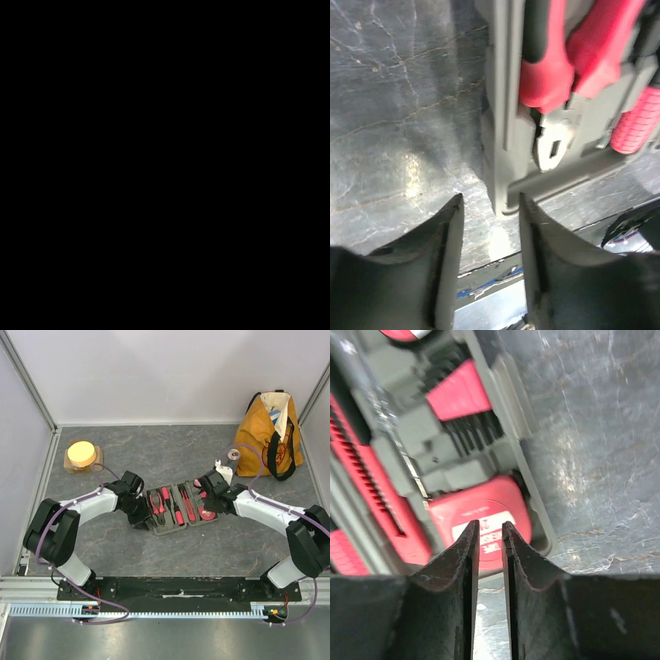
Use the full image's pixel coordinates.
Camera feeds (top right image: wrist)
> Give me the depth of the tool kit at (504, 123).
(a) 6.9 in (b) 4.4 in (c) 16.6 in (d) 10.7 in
b
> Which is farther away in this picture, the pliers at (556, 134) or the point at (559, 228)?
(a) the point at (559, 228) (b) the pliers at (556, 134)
b
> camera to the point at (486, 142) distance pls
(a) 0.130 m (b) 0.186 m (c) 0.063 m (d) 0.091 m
a
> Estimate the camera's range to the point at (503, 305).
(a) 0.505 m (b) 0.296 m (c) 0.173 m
a
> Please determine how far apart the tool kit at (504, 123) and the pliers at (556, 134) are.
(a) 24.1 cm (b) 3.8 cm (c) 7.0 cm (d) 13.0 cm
b
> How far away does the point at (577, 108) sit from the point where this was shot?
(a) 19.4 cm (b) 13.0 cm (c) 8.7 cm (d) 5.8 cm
b
